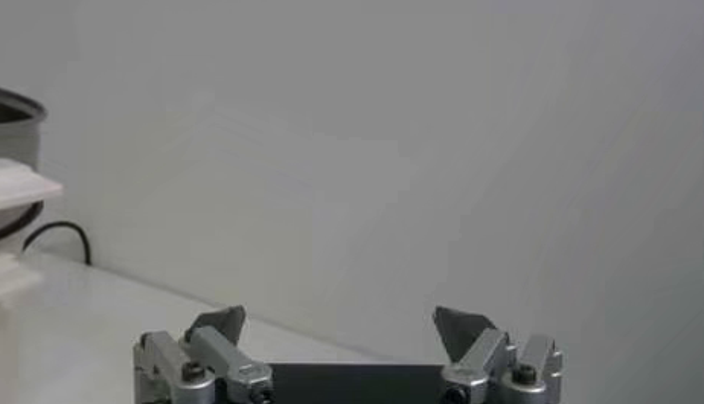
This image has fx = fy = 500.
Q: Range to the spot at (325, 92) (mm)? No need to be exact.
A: ~526 mm.
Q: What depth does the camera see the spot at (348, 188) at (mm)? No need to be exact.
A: ~539 mm.
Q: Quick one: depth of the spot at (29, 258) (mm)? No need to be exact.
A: ~598 mm.
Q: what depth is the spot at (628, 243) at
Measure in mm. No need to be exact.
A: ~499 mm.
